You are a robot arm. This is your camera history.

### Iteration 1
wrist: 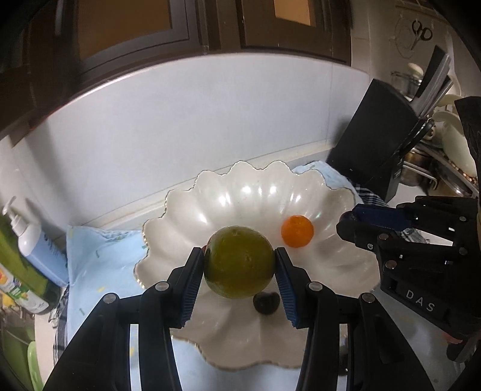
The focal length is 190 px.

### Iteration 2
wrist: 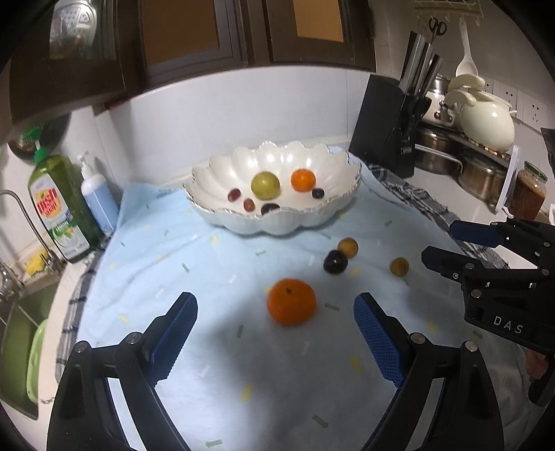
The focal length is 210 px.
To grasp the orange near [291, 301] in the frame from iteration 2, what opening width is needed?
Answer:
Looks like 4.6 cm.
